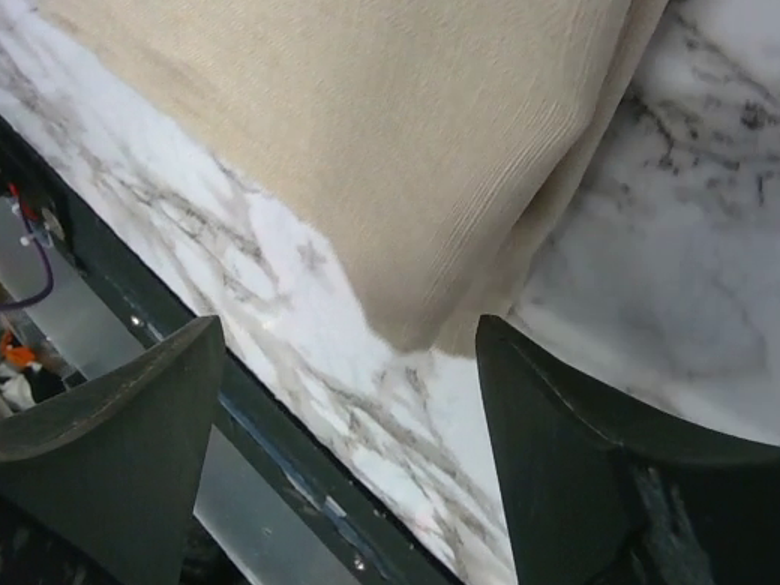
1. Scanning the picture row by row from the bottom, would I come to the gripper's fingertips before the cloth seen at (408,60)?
Yes.
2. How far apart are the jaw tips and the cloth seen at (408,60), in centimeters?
It measures 6.8 cm.
